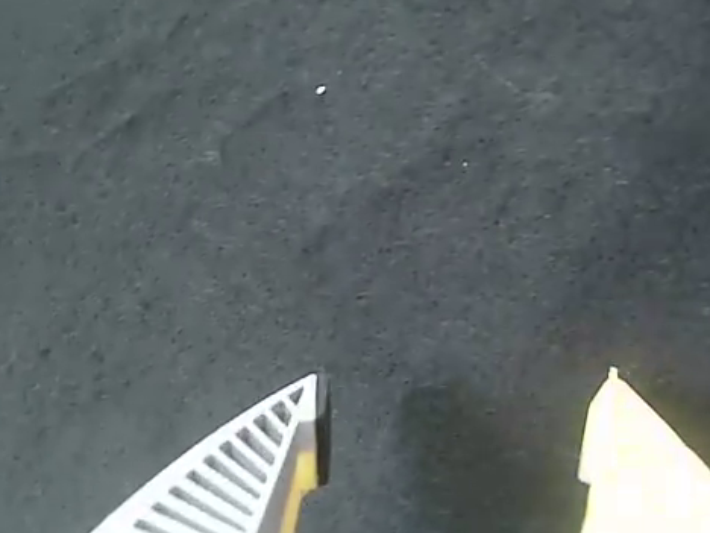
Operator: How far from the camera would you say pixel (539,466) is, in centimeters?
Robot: Approximately 13.5 cm
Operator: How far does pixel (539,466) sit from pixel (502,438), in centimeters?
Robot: Approximately 0.9 cm
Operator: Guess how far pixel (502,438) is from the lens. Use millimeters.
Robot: Approximately 138 mm
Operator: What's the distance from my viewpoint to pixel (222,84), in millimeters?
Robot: Approximately 170 mm
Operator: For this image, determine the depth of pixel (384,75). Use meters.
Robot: Approximately 0.159 m
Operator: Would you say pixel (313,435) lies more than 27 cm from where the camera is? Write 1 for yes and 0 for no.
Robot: 0
